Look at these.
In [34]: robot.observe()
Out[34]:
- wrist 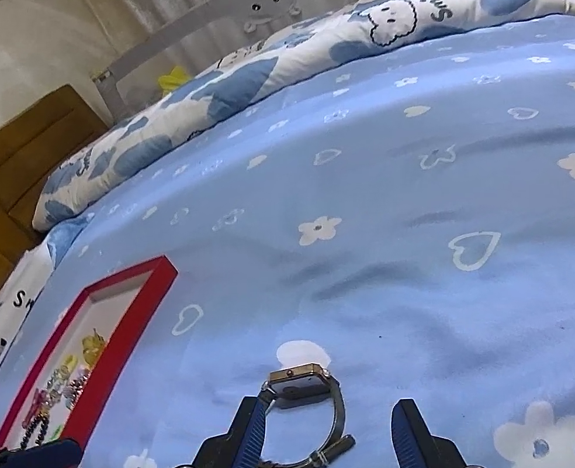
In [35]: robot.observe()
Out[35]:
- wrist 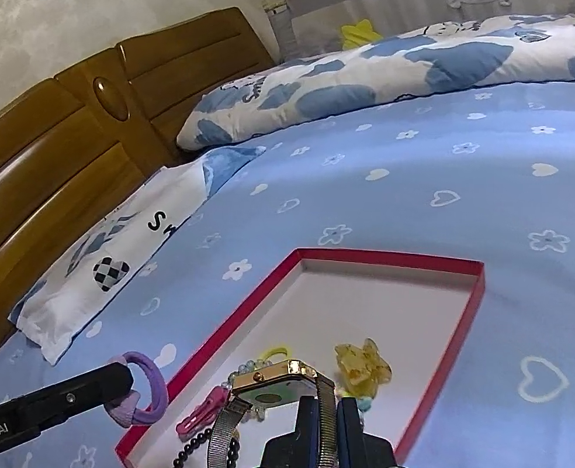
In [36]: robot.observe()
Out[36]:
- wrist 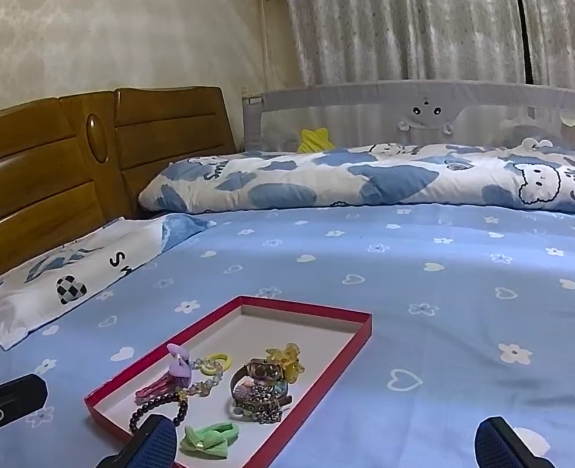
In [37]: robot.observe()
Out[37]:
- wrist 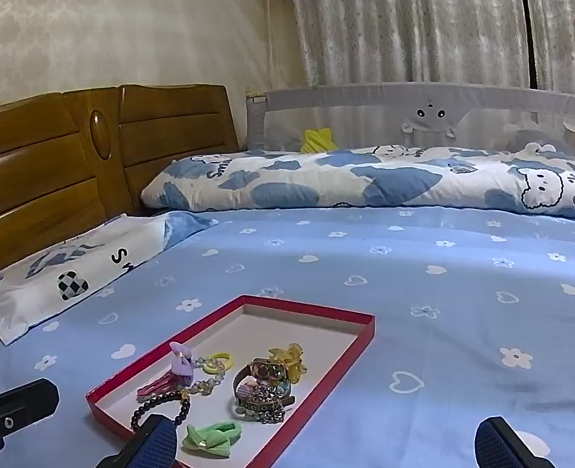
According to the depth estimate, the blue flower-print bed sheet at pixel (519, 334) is 37.2 cm from the camera.
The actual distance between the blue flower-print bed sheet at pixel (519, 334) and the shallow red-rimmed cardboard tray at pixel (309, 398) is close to 28.6 cm.
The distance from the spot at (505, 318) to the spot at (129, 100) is 144.2 cm.
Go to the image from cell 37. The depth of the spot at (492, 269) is 56.5 cm.
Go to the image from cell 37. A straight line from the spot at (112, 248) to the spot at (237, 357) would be 56.5 cm long.
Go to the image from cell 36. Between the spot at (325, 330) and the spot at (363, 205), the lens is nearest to the spot at (325, 330).
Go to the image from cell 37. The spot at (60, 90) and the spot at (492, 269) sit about 142.0 cm from each other.
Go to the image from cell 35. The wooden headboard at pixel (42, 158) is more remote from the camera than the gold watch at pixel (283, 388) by 75.1 cm.
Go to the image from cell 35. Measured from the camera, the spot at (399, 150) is 57.7 cm away.
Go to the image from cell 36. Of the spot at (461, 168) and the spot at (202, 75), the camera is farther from the spot at (202, 75).
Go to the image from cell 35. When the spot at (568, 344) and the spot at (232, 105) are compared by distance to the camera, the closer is the spot at (568, 344).
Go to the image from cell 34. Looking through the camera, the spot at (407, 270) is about 23.1 cm away.
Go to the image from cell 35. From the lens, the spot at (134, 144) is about 109.8 cm away.
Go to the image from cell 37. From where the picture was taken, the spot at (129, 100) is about 129.1 cm away.
